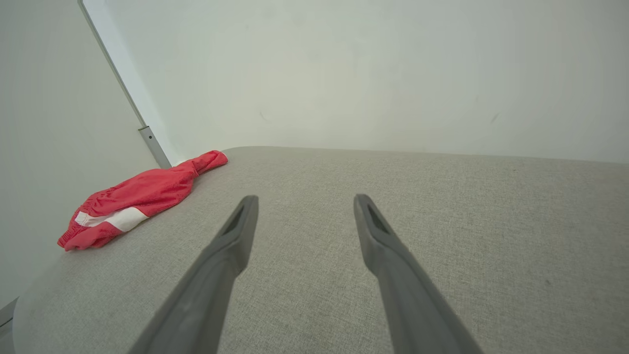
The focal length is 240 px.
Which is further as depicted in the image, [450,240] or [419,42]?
[419,42]

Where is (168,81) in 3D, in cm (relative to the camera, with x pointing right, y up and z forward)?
(-52.3, 40.4, 84.8)

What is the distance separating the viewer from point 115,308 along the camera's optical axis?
23.7cm

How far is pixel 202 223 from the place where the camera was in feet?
1.024

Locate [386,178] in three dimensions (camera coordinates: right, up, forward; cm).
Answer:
(9.5, 2.0, 31.3)

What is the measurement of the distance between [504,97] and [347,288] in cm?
45.0

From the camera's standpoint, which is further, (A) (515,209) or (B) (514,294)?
(A) (515,209)

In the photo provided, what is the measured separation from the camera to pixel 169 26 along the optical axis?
716mm

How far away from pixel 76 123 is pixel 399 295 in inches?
44.82

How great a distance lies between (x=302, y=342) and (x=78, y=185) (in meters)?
1.043

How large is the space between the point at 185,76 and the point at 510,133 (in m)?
0.916

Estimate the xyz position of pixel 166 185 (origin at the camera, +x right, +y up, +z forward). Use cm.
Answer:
(-23.2, 1.4, 37.4)

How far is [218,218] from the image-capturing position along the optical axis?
1.025ft

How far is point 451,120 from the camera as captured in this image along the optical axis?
18.46 inches

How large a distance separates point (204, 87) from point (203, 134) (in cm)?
18.8

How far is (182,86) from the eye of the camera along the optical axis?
32.44 inches

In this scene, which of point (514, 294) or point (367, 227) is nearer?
point (367, 227)

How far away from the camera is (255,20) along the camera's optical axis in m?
0.571

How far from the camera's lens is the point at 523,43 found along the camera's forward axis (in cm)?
36.0

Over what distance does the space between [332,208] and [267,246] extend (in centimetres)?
8.4

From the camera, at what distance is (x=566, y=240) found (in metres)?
0.181

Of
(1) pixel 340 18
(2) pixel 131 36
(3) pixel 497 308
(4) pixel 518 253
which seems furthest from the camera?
(2) pixel 131 36

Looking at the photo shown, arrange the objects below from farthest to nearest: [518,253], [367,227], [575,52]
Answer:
[575,52] > [518,253] > [367,227]
